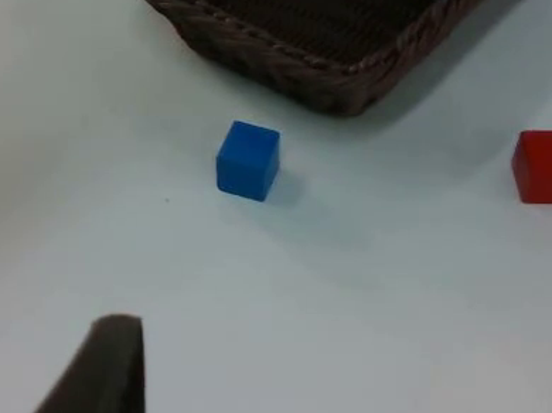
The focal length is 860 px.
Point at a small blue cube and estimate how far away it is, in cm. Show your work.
Position in the image: (248, 159)
Endpoints: (239, 195), (257, 125)
Span in the image = sqrt((257 - 239)**2 + (195 - 125)**2) = 72 px
True span ~ 4.0 cm
Depth = focal length * true span / span in the image = 860 * 4.0 / 72 = 47.8 cm
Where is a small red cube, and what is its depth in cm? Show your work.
Position in the image: (548, 164)
Endpoints: (549, 130), (549, 204)
Span in the image = 204 - 130 = 74 px
True span ~ 3.9 cm
Depth = focal length * true span / span in the image = 860 * 3.9 / 74 = 45.3 cm
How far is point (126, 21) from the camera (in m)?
0.585
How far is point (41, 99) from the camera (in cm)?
54.0
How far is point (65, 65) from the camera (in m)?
0.559
